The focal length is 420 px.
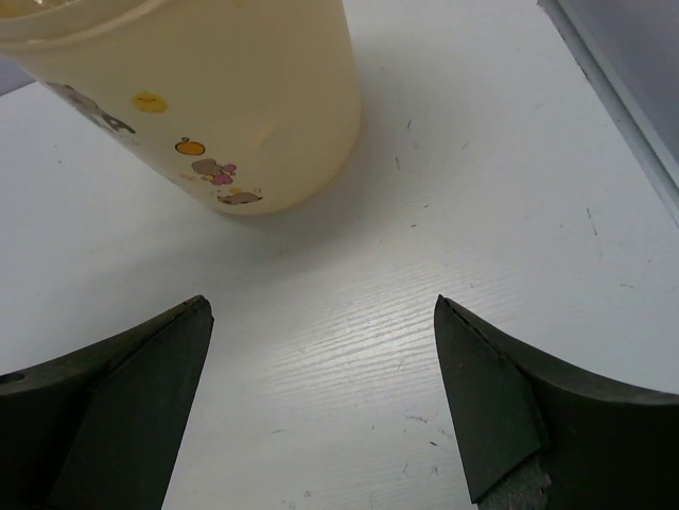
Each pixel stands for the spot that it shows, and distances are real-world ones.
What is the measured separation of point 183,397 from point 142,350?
3.2cm

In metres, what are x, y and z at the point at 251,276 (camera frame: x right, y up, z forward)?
(-0.083, -0.015, 0.395)

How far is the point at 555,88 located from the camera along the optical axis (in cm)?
38.0

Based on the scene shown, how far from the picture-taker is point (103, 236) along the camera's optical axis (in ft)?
1.515

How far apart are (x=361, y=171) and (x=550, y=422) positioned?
35.4 centimetres

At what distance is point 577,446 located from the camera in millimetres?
60

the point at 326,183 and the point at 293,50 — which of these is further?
the point at 326,183

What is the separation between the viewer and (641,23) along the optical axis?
35.8 cm

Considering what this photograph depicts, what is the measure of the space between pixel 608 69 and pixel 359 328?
0.318 m

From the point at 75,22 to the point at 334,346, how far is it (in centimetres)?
27.0

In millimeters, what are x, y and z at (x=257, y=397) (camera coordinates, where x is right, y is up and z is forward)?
(-70, -116, 353)

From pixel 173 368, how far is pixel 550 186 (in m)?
0.337

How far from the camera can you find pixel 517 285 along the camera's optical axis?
0.329 meters

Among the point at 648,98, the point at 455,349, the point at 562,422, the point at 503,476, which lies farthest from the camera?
the point at 648,98

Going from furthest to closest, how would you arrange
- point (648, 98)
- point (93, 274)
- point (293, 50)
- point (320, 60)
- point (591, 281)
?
1. point (93, 274)
2. point (648, 98)
3. point (591, 281)
4. point (320, 60)
5. point (293, 50)

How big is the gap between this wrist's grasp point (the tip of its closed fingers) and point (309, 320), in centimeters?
21.9

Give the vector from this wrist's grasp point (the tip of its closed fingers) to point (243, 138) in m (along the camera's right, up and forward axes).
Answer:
(-0.062, 0.103, 0.143)

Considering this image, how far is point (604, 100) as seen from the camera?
1.187 ft

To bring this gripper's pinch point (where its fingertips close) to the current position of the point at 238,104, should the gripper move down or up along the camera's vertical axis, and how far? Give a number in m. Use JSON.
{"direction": "up", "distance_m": 0.116}

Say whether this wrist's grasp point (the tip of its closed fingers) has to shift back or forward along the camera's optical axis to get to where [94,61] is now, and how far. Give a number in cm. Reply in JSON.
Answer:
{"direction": "forward", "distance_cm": 6.1}

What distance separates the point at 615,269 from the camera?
314mm

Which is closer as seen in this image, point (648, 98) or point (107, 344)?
point (107, 344)

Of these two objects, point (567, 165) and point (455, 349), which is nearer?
point (455, 349)

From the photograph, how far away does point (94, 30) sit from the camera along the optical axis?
0.637 ft

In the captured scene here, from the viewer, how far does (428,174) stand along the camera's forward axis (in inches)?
15.10

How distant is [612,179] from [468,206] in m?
0.116

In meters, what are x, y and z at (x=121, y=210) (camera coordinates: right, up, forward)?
(-0.248, 0.057, 0.468)
